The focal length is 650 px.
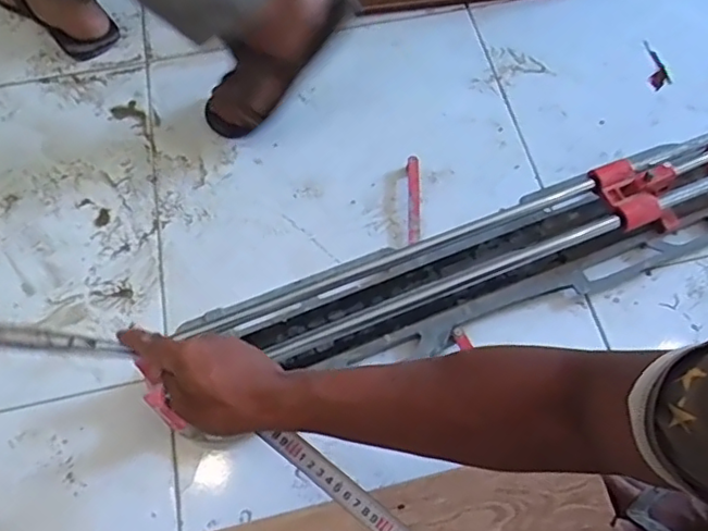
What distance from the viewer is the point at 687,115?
2.967 ft

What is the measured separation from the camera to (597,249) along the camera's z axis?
764 mm

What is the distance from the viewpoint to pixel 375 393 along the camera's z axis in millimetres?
490

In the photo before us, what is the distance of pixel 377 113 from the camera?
914 mm

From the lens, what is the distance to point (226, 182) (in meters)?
0.869

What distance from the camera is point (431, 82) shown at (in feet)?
3.055

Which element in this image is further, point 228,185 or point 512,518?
point 228,185

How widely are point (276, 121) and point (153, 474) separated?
1.591 ft

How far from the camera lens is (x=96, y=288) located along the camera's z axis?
31.78 inches

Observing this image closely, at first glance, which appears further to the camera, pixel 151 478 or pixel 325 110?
pixel 325 110

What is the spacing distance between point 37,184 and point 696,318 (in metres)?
0.861

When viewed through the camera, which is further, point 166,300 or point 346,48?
point 346,48

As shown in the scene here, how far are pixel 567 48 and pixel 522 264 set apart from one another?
0.421 metres

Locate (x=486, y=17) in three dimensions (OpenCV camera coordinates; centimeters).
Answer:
(20.8, -38.8, 100.0)

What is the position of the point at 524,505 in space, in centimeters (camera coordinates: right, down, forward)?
(16.4, 23.0, 61.0)

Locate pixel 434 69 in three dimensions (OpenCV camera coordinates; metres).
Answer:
(0.118, -0.288, 0.942)

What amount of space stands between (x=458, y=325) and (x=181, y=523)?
0.359 m

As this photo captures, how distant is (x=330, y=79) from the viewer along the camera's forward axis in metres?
0.933

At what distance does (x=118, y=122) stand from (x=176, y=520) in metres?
0.552

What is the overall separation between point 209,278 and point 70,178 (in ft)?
0.845

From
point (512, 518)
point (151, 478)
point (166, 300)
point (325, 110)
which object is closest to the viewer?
point (512, 518)

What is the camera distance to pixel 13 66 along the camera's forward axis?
39.16 inches

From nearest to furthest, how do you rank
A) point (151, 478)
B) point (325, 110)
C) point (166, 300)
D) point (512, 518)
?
point (512, 518) → point (151, 478) → point (166, 300) → point (325, 110)
